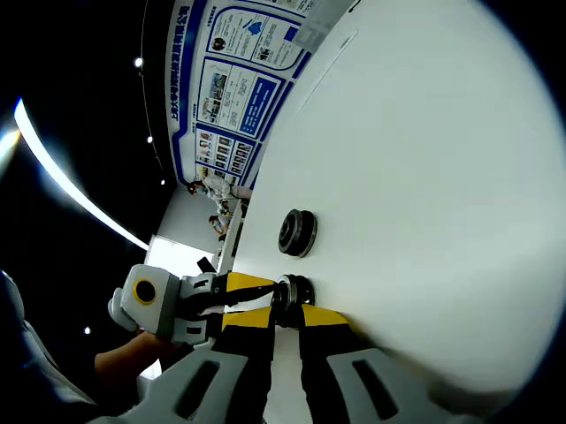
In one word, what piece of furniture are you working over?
Table

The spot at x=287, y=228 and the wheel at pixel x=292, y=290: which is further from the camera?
The spot at x=287, y=228

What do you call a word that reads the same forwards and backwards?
A word that reads the same both ways is called a palindrome.

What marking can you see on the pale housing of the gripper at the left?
A dark and yellow circle

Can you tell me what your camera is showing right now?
Two grippers with yellow fingertips meet at a dark, round, ridged part, with a similar part lying nearby on a white surface and people and wall posters in the background.

